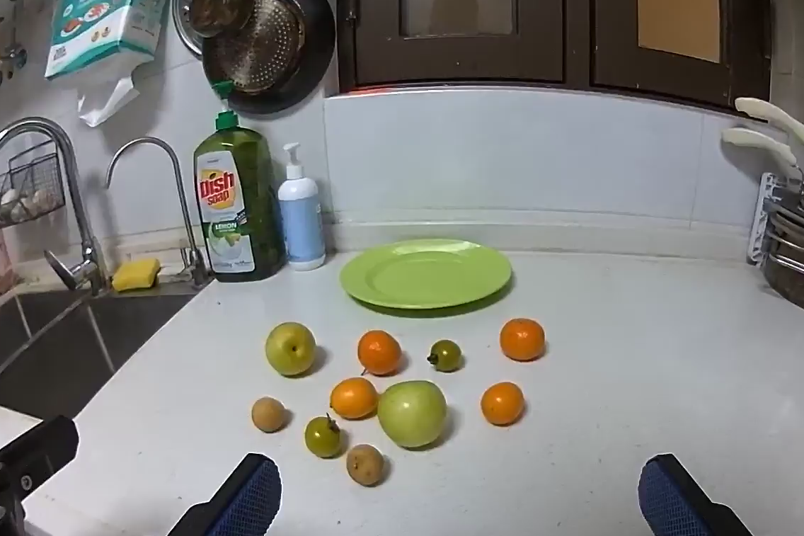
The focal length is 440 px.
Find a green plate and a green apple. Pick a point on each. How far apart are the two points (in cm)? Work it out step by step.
Green plate: pixel (420, 272), depth: about 58.2 cm
Green apple: pixel (290, 345), depth: about 36.8 cm
Offset across the image: about 13.3 cm
Depth offset = 58.2 - 36.8 = 21.4 cm
Distance = sqrt(offset across the image^2 + depth offset^2) = sqrt(13.3^2 + 21.4^2) = 25.2 cm
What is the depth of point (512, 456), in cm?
30.4
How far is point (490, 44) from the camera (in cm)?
57.8
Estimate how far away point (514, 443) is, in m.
0.315
